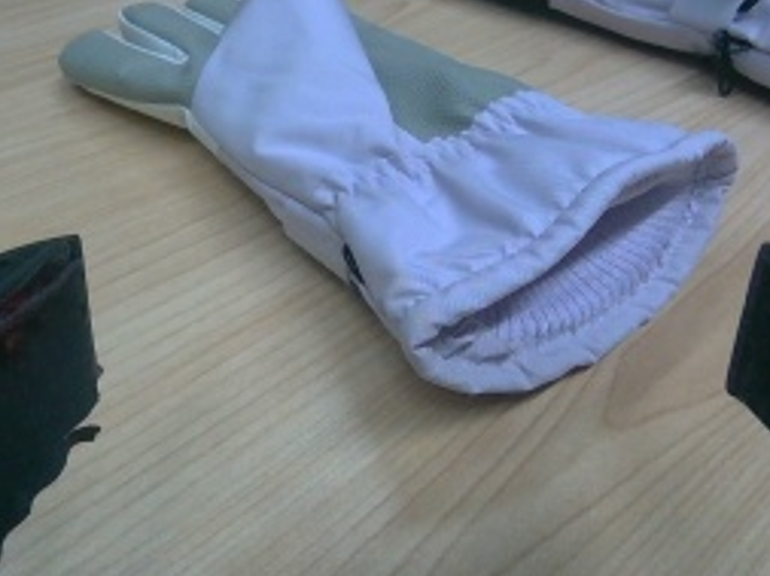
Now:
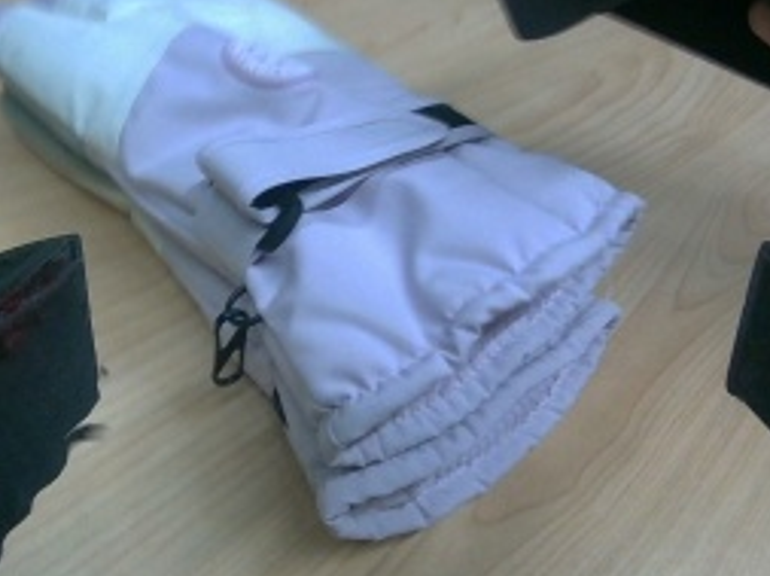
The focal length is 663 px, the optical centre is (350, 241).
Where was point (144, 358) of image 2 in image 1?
[217, 274]
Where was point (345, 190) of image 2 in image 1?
moved
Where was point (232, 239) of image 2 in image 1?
moved
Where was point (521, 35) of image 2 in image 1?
moved
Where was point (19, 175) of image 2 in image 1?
[95, 123]
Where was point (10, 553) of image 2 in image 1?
[74, 459]
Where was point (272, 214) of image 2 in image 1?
moved
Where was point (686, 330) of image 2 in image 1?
out of view
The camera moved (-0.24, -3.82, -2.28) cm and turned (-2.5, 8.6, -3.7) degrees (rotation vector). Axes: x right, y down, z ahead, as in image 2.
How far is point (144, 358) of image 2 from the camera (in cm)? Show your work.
Same point in image 1: (217, 274)
Lens distortion: small
Corrected for the turn = (217, 274) rotated by (2.5, -8.6, 3.7) degrees = (109, 233)
Shift in y = 233 − 358 = -125 px
Pixels from centre = 233 − 241 = -8 px
Depth = (focal length × move down − pixels from centre × move ahead) / shift = (663 × (-3.82) − (-8) × (-2.28)) / (-125) = (-2532.66 − 18.24) / (-125) = -2550.9 / (-125) = 20.4 cm
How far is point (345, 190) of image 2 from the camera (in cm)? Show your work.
Same point in image 1: it moved, so can't triangulate
Estimated depth ≈ 17.2 cm
